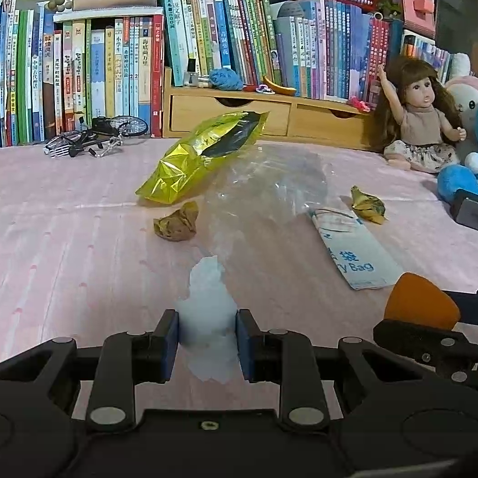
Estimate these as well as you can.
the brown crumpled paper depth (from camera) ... 11.5 inches
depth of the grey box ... 14.9 inches
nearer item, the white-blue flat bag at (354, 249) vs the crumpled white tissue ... The crumpled white tissue
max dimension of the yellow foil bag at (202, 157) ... 5.3 inches
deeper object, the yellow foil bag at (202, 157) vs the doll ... The doll
